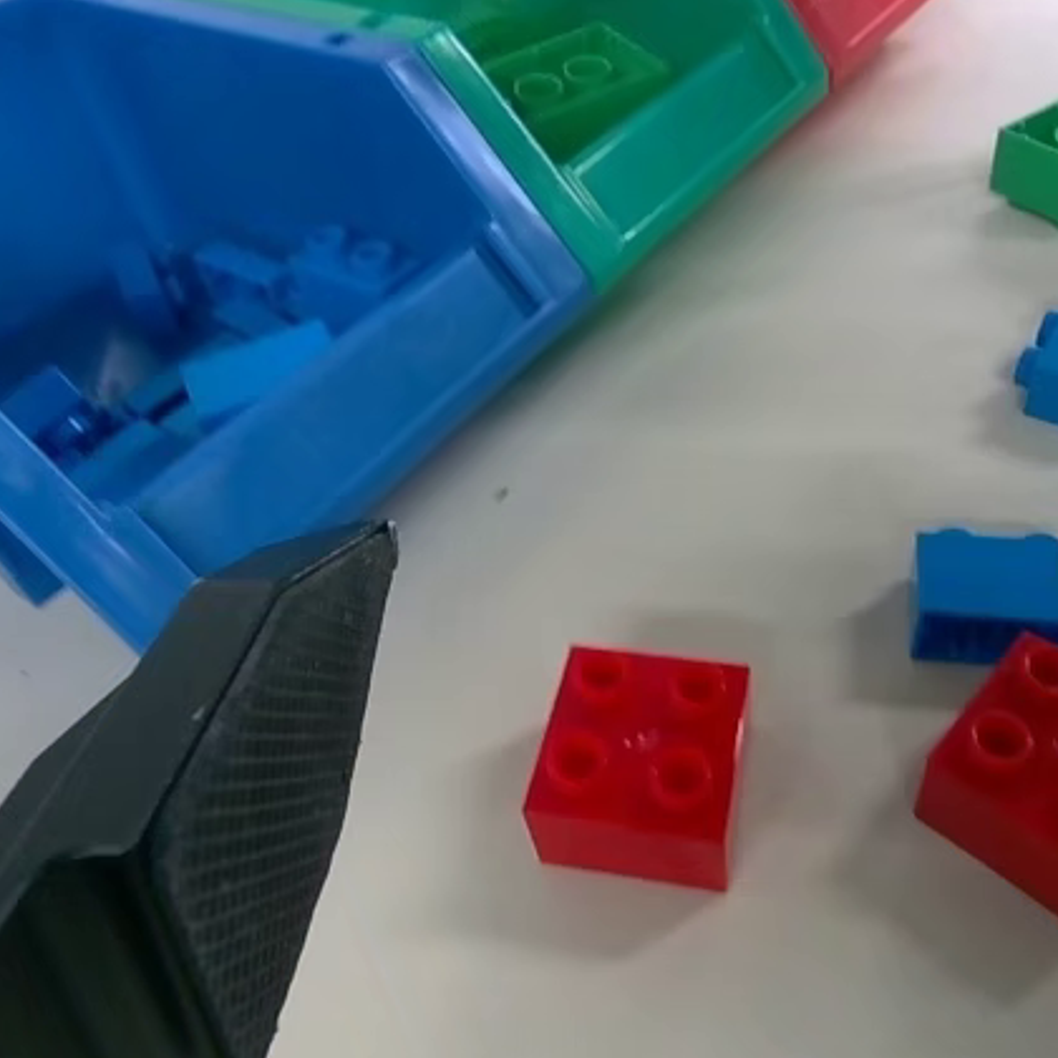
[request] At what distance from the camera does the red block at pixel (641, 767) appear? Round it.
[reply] Around 0.15 m.
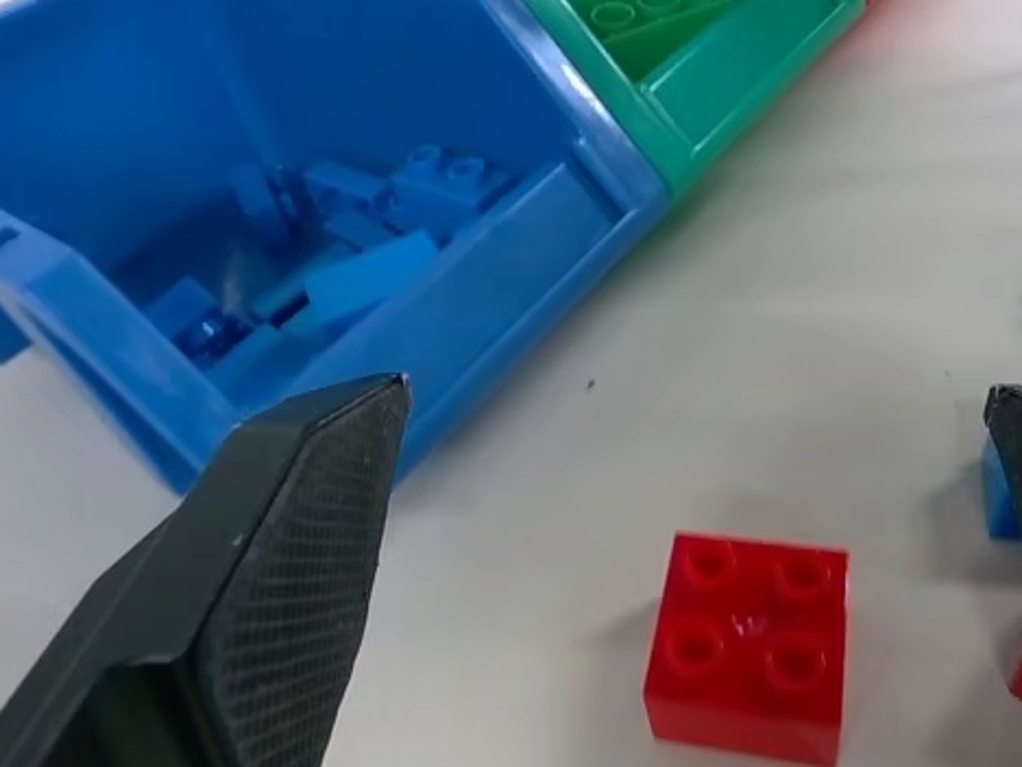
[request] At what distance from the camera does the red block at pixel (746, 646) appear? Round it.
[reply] Around 0.14 m.
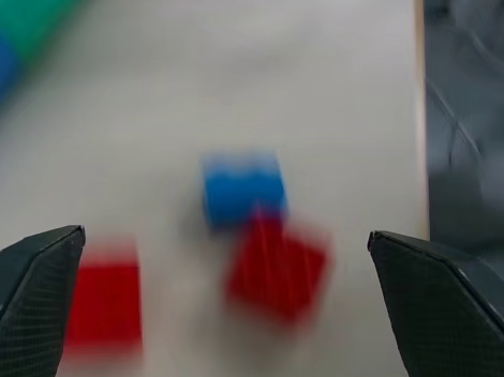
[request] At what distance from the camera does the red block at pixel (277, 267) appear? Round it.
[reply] Around 0.15 m.
